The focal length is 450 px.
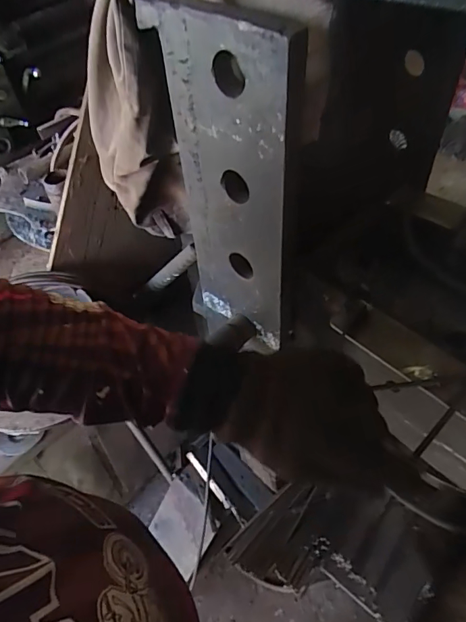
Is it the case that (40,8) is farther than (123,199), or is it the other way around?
(40,8)

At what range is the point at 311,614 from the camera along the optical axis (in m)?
1.097

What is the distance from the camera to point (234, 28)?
0.286 metres

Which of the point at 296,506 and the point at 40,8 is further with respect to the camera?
the point at 40,8

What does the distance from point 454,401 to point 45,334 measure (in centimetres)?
33.8

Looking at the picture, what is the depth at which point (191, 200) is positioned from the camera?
0.450 metres

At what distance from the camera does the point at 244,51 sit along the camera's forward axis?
29.0cm

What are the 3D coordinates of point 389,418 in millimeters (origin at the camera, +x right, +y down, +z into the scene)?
(180, 123, 533)

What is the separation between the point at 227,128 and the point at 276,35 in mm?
87

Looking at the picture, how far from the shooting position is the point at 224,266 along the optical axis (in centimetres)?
48.3

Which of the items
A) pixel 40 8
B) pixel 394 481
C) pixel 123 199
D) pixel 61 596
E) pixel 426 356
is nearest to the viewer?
pixel 61 596

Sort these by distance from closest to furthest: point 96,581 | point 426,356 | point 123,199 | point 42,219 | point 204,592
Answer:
point 96,581
point 426,356
point 123,199
point 42,219
point 204,592

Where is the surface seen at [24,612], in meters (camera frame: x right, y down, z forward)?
(-0.101, 0.145, 0.221)

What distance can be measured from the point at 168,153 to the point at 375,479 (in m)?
0.370

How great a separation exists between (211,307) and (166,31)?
0.311 metres

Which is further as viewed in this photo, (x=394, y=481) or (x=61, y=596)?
(x=394, y=481)

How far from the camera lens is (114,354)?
335 millimetres

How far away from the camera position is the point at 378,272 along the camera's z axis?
0.719 m

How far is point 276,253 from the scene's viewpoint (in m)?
0.409

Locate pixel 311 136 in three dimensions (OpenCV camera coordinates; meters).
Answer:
(0.058, -0.130, 0.335)

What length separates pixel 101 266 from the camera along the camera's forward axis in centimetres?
63.9

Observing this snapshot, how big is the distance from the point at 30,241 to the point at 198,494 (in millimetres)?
682

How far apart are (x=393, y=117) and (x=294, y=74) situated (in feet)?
1.108
